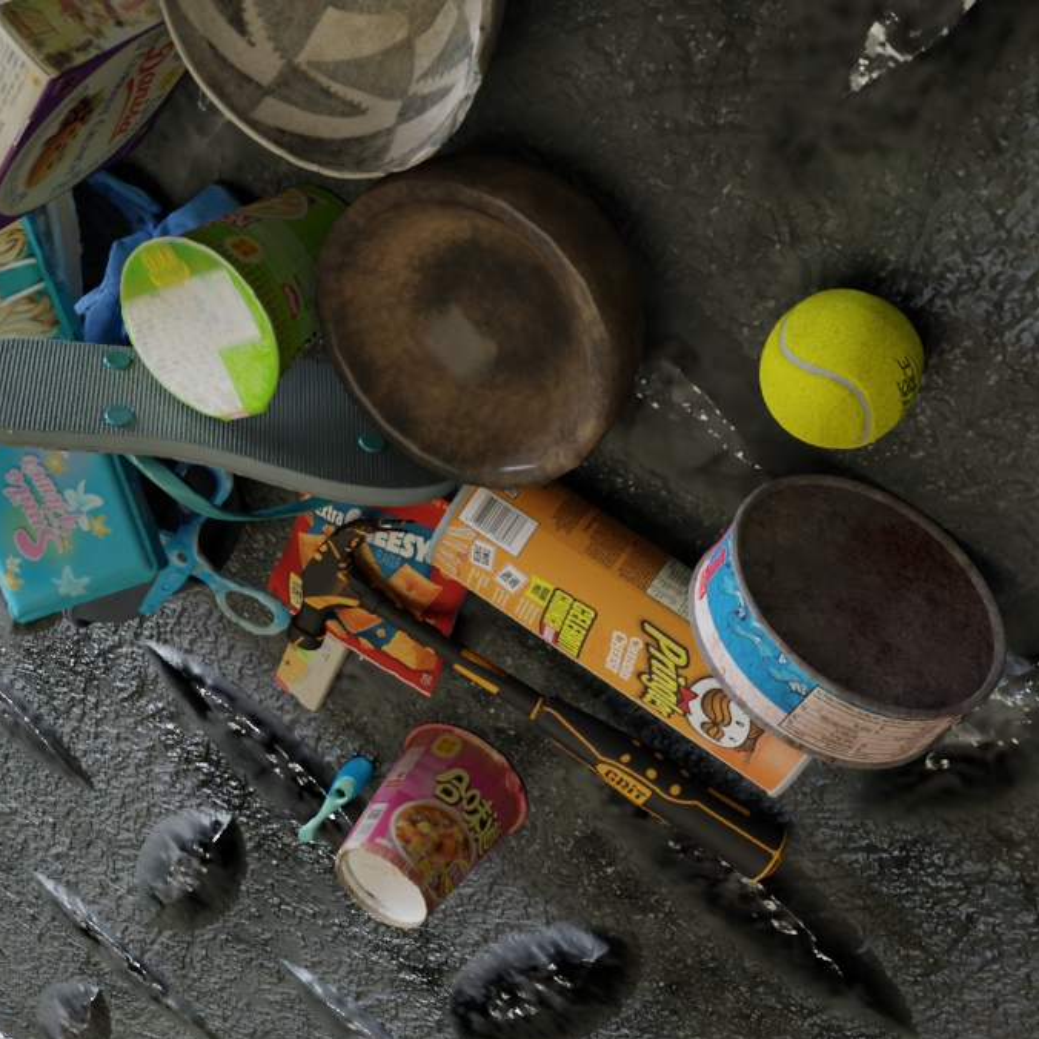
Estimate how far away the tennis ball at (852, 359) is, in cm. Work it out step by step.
Edge pixels: (759, 368), (923, 368)
True size across the line of sight ≈ 6.9 cm
Size in the image = 923 - 759 = 164 px
Focal length ≈ 1410 px
Depth = focal length * true size / size in the image = 1410 * 6.9 / 164 = 59.3 cm
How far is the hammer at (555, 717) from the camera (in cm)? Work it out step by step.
Edge pixels: (304, 582), (784, 830)
True size across the line of sight ≈ 31.3 cm
Size in the image = sqrt((784 - 304)^2 + (830 - 582)^2) = 540 px
Depth = focal length * true size / size in the image = 1410 * 31.3 / 540 = 81.7 cm
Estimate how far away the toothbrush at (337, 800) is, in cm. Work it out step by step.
Edge pixels: (369, 756), (304, 843)
True size across the line of sight ≈ 8.1 cm
Size in the image = sqrt((369 - 304)^2 + (843 - 756)^2) = 109 px
Depth = focal length * true size / size in the image = 1410 * 8.1 / 109 = 104.8 cm
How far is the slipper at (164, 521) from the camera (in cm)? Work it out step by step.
Edge pixels: (203, 467), (126, 620)
True size across the line of sight ≈ 10.8 cm
Size in the image = sqrt((203 - 126)^2 + (620 - 467)^2) = 171 px
Depth = focal length * true size / size in the image = 1410 * 10.8 / 171 = 89.1 cm
